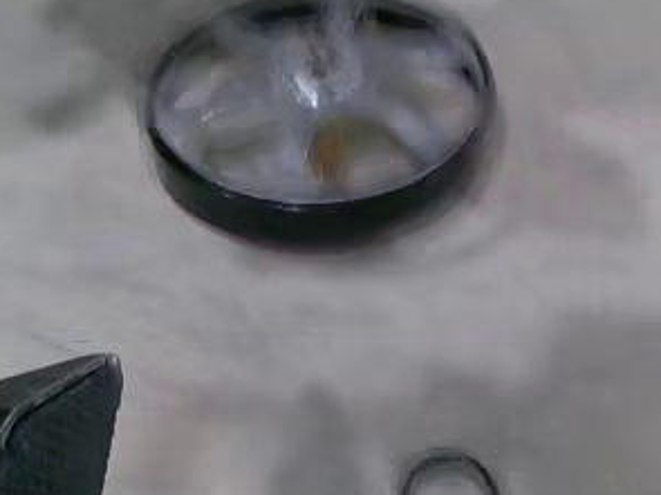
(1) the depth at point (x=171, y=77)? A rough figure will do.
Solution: 0.22 m
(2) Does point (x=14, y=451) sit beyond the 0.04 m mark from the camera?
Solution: Yes
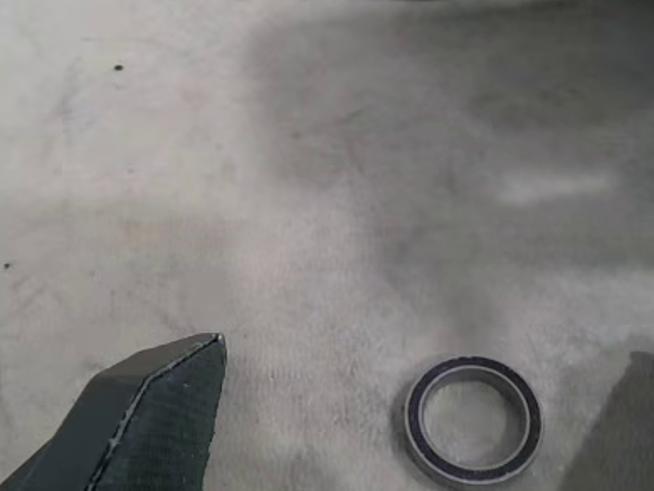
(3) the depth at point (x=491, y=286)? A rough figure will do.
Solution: 0.11 m
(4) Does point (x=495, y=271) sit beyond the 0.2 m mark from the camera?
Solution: No
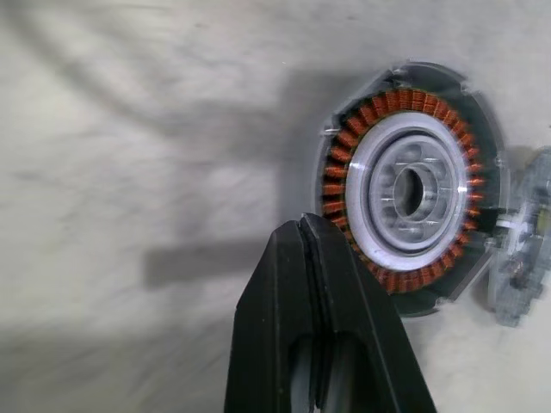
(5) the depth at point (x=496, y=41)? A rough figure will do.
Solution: 0.17 m
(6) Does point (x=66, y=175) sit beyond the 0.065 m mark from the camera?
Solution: Yes
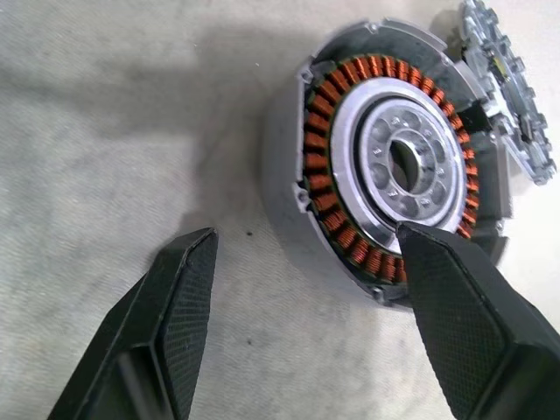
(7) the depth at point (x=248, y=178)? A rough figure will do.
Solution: 0.11 m
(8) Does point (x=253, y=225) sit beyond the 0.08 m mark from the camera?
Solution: Yes
